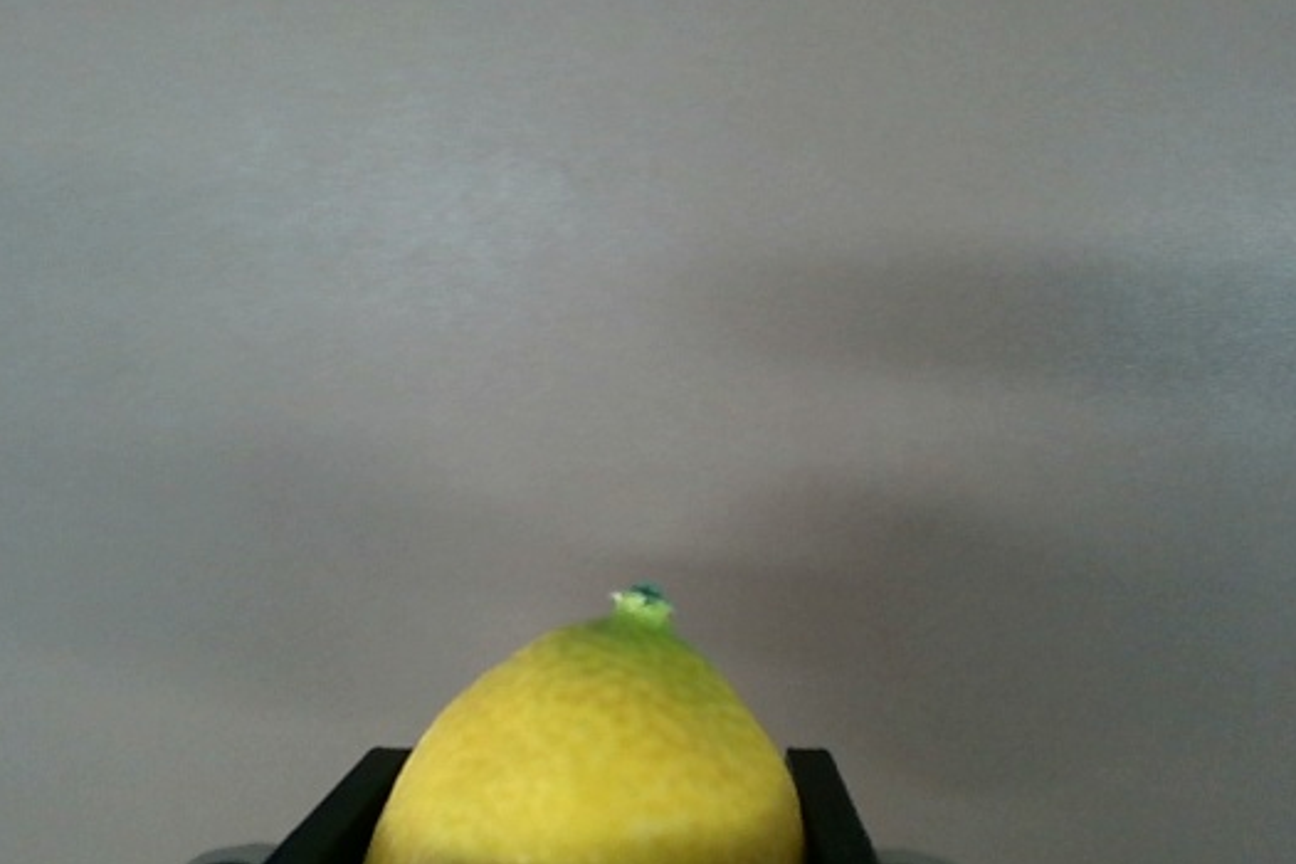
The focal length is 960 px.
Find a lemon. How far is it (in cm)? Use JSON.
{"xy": [586, 857], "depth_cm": 10.8}
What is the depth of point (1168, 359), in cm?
25.6
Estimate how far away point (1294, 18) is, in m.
0.238
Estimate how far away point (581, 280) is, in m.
0.266
